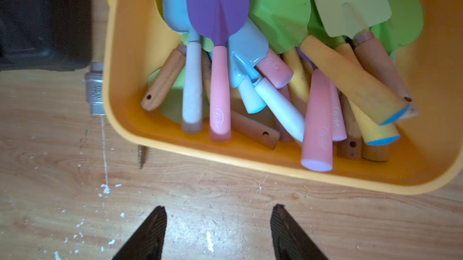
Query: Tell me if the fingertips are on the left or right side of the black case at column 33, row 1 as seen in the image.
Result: Right.
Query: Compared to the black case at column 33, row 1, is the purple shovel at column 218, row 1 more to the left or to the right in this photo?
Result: Right.
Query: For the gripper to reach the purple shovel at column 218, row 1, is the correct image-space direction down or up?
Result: Up.
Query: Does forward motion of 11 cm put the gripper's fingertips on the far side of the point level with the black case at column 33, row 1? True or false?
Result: False.
